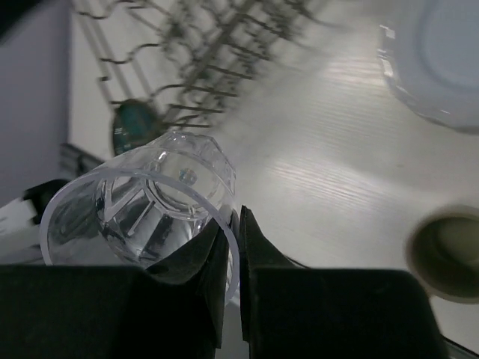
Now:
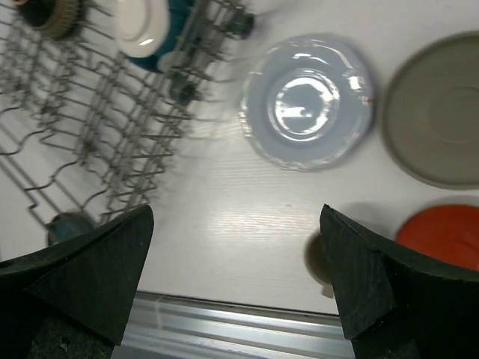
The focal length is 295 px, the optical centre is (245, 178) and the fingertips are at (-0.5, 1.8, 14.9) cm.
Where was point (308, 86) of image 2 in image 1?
out of view
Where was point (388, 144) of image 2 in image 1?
out of view
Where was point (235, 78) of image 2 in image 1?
out of view
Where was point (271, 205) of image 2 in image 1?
[375, 158]
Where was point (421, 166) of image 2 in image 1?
out of view
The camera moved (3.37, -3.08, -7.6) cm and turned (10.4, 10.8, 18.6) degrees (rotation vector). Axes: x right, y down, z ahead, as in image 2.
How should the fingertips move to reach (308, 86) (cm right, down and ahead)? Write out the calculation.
Same point in image 1: out of view, so can't triangulate
Depth ≈ 33.3 cm
Right of the camera = (x - centre x) × depth / focal length = (308 - 245) × 33.3 / 295 = 7.1 cm
Down from the camera = (y - centre y) × depth / focal length = (86 - 178) × 33.3 / 295 = -10.4 cm
From the fingertips = (right, down, depth) - fingertips = (7.1, -10.4, 33.3) - (-0.5, 1.8, 14.9) = (7.6, -12.2, 18.4) cm
Between the fingers? no
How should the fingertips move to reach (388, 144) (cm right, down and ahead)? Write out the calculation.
Same point in image 1: out of view, so can't triangulate
Depth ≈ 30.2 cm
Right of the camera ≈ 14.8 cm
Down from the camera ≈ -3.5 cm
From the fingertips = (right, down, depth) - fingertips = (14.8, -3.5, 30.2) - (-0.5, 1.8, 14.9) = (15.3, -5.3, 15.3) cm
Between the fingers? no
